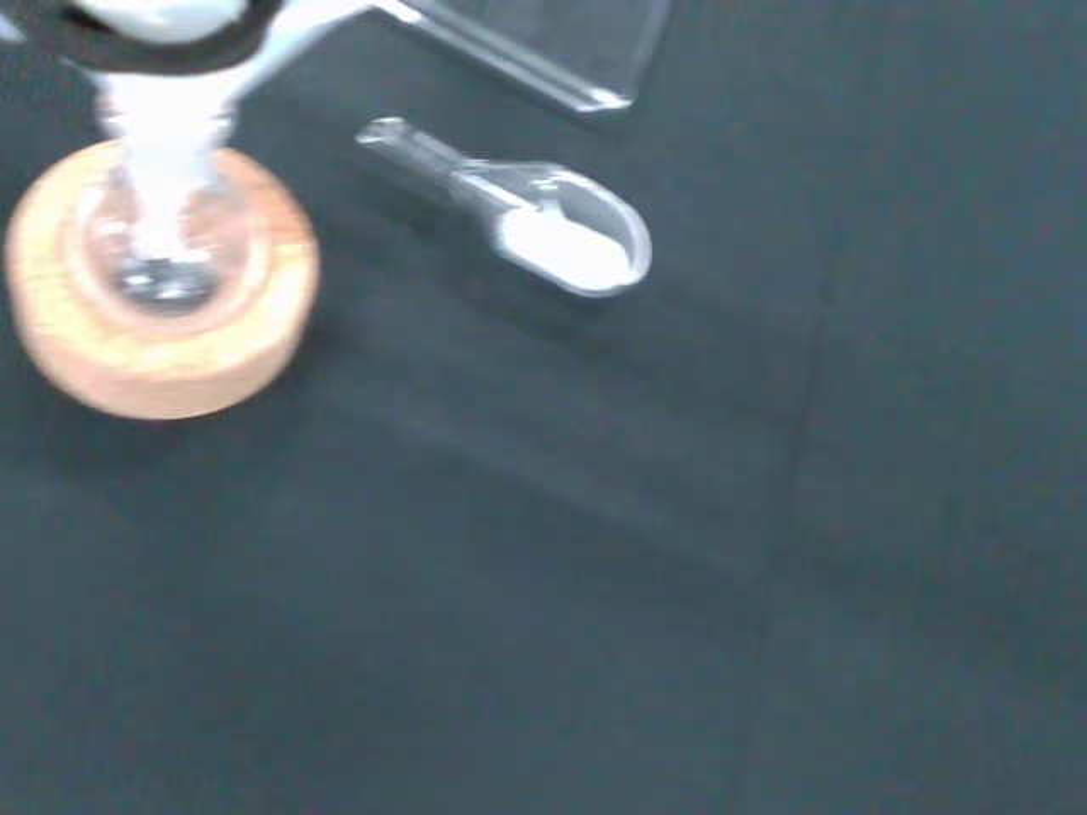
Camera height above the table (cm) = 30.2
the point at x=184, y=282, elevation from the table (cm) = 3.3
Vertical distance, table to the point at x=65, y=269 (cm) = 3.0
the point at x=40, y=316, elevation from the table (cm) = 2.8
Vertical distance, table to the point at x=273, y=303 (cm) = 2.9
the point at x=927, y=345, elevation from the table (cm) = 0.0
